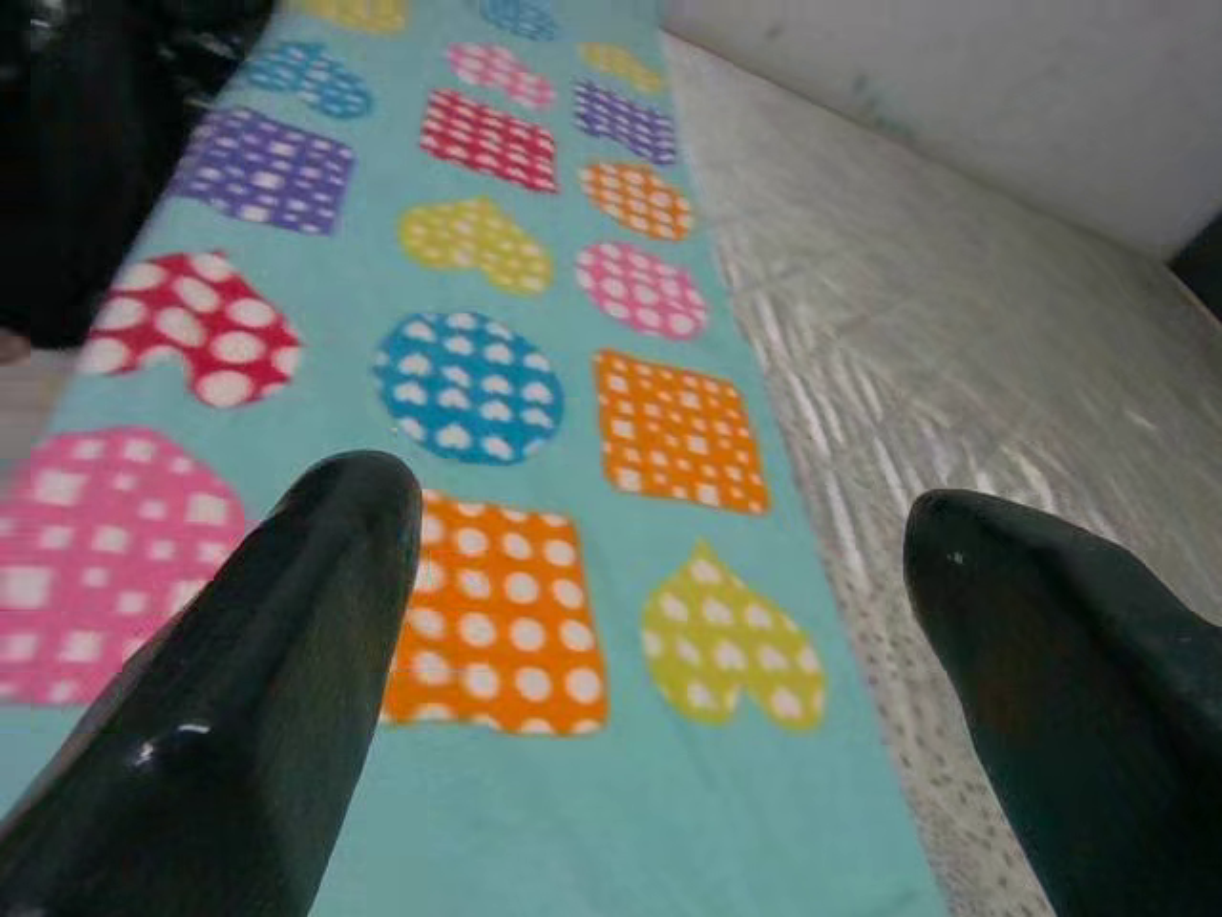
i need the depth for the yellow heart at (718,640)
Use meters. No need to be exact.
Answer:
0.47 m
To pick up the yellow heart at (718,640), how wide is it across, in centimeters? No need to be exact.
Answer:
12 cm
